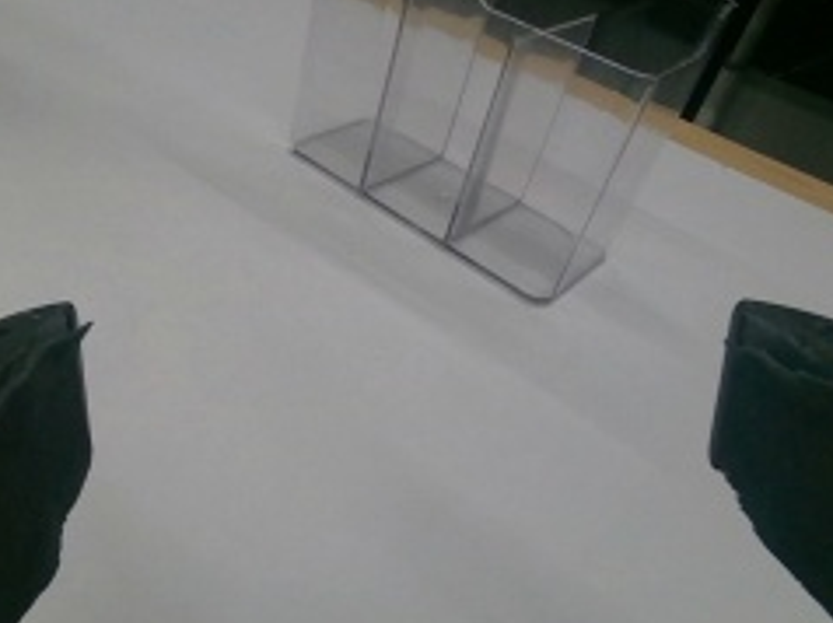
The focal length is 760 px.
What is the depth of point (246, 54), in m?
0.391
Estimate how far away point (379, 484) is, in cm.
19.4
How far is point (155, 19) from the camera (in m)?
0.401
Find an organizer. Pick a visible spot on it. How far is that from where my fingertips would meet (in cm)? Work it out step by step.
Where the fingertips would meet: pixel (391, 334), depth ≈ 11.2 cm
Organizer: pixel (505, 61), depth ≈ 23.2 cm
Forward = object depth - fingertip depth = 23.2 - 11.2 = 12.0 cm
Right of the fingertips ≈ 4.4 cm
Down from the fingertips ≈ -7.6 cm
Straight-line distance = √(forward² + right² + down²) = √(12.0² + 4.4² + (-7.6)²) = 14.9 cm
